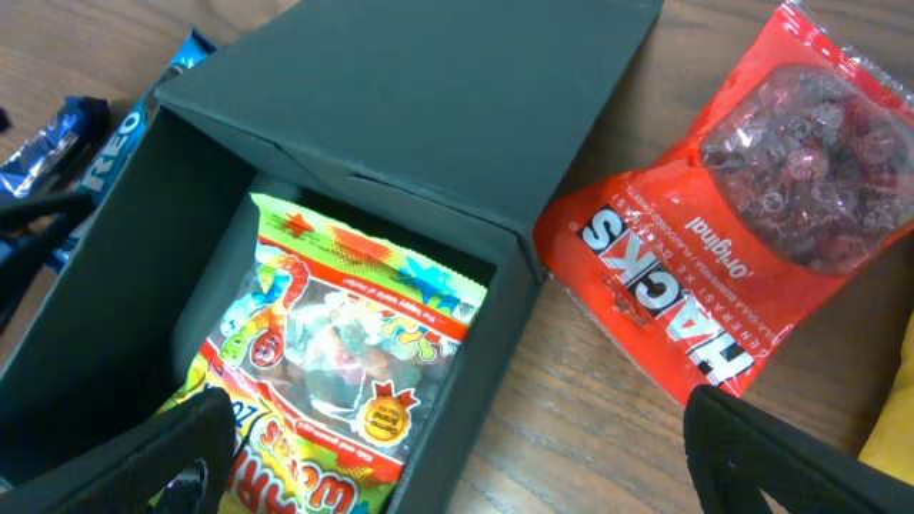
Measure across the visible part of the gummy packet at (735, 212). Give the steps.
True size ≈ 16.2 cm
Edge pixels: (610, 335), (881, 71)
Apparent size = √((881 - 610)² + (335 - 71)²) = 378 px
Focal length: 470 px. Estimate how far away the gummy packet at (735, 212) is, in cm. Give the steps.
Depth = focal length × true size / apparent size = 470 × 16.2 / 378 = 20.1 cm
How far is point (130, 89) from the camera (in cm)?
35.5
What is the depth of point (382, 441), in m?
0.22
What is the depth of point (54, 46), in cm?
39.4
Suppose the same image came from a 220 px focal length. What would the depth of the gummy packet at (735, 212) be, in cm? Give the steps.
Depth = focal length × true size / apparent size = 220 × 16.2 / 378 = 9.4 cm
